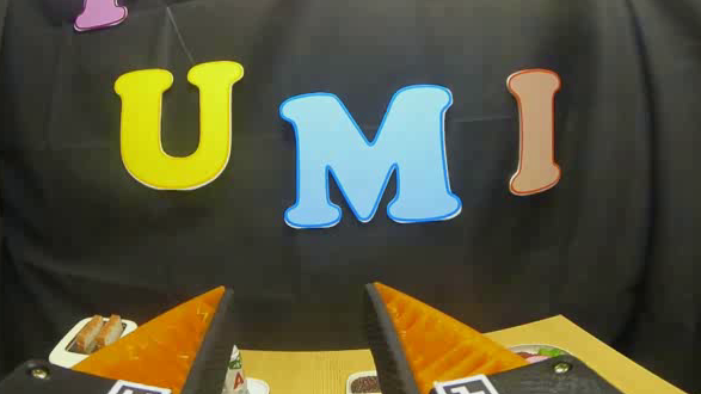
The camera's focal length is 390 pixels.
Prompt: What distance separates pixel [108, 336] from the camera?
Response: 55.2cm

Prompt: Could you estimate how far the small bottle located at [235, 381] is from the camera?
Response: 61.5cm

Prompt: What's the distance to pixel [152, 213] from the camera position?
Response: 82.9cm

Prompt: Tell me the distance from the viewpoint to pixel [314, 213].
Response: 83.7cm

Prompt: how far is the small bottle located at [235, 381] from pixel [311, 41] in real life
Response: 81.9cm

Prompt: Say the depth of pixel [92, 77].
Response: 79.8cm

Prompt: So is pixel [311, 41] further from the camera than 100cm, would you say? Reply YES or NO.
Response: NO

